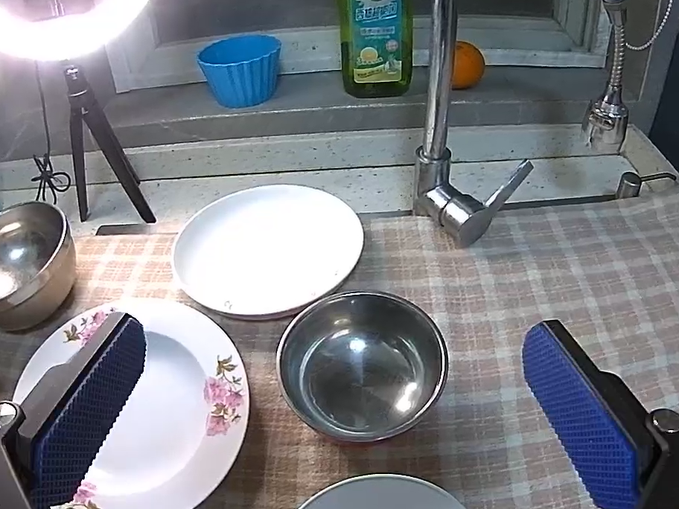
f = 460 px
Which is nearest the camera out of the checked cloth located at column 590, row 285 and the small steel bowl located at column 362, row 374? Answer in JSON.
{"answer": "small steel bowl"}
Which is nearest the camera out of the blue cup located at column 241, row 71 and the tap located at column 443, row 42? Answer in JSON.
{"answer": "tap"}
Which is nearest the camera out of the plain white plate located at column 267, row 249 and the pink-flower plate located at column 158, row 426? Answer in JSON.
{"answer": "pink-flower plate"}
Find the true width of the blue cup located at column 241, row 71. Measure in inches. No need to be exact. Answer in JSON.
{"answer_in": 4}
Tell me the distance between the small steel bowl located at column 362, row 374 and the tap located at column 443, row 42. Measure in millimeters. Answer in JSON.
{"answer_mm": 274}
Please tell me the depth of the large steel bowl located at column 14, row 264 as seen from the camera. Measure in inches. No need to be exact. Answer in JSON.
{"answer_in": 16}
